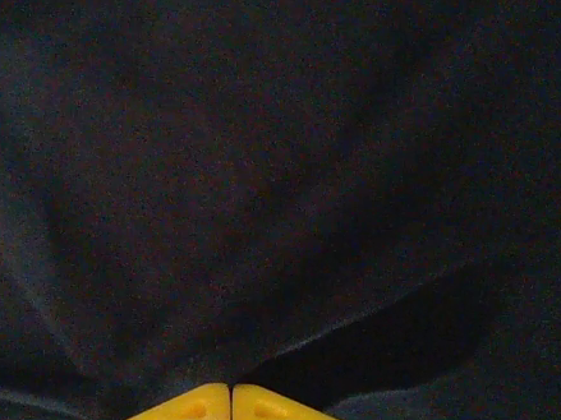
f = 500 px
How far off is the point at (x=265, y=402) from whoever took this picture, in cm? approx. 8.1 cm
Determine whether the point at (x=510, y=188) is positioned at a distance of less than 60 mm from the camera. nope
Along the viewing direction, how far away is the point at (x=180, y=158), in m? approx. 0.153 m
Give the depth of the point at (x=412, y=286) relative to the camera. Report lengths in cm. approx. 14.4 cm
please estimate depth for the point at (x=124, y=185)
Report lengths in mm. approx. 160 mm
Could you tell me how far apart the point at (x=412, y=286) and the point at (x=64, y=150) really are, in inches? approx. 4.6 in
